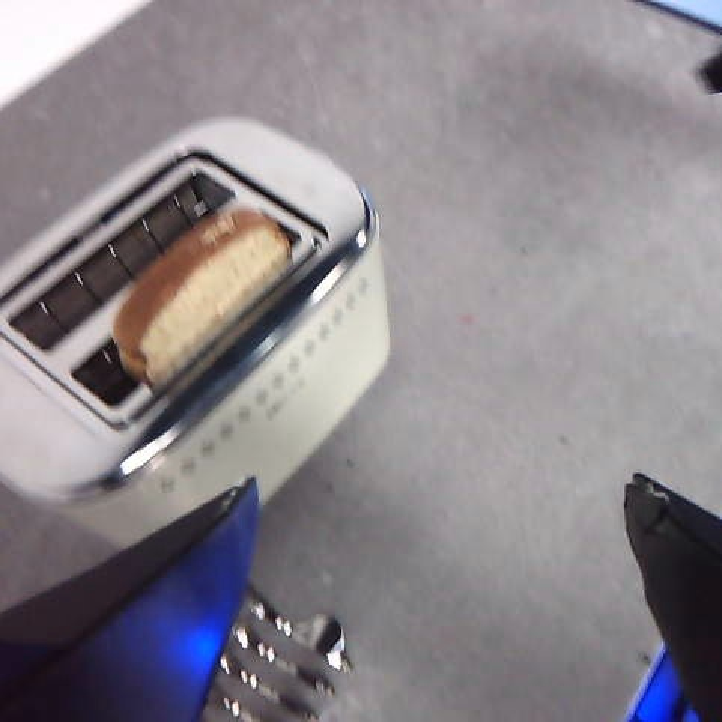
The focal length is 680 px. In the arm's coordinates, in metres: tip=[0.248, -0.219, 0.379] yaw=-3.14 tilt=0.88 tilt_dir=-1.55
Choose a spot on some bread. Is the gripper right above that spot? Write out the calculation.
Bread: pixel (199, 289)
Where the gripper would land: (456, 684)
Offset right in the picture: about -0.121 m
Offset up in the picture: about 0.153 m
Picture right, in the arm's axes = (cos(yaw), sin(yaw)) = (cos(-3.14), sin(-3.14)) = (-1.000, -0.002)
Picture up, in the arm's axes = (-sin(yaw), cos(yaw)) = (0.002, -1.000)
Move = offset right * picture right + offset up * picture up = -0.121 * (-1.000, -0.002) + 0.153 * (0.002, -1.000) = (0.121, -0.153) m
New position = tip + move = (0.248, -0.219) + (0.121, -0.153) = (0.369, -0.372) m
Distance to move = sqrt(0.121^2 + (-0.153)^2) = 0.195 m
Lined up (within 0.02 m)? 0.195 >= 0.02, so no
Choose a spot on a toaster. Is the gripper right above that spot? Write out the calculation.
Toaster: pixel (289, 388)
Where the gripper would land: (456, 684)
Offset right in the picture: about -0.099 m
Offset up in the picture: about 0.150 m
Picture right, in the arm's axes = (cos(yaw), sin(yaw)) = (cos(-3.14), sin(-3.14)) = (-1.000, -0.002)
Picture up, in the arm's axes = (-sin(yaw), cos(yaw)) = (0.002, -1.000)
Move = offset right * picture right + offset up * picture up = -0.099 * (-1.000, -0.002) + 0.150 * (0.002, -1.000) = (0.099, -0.150) m
New position = tip + move = (0.248, -0.219) + (0.099, -0.150) = (0.347, -0.369) m
Distance to move = sqrt(0.099^2 + (-0.150)^2) = 0.180 m
Lined up (within 0.02 m)? 0.180 >= 0.02, so no
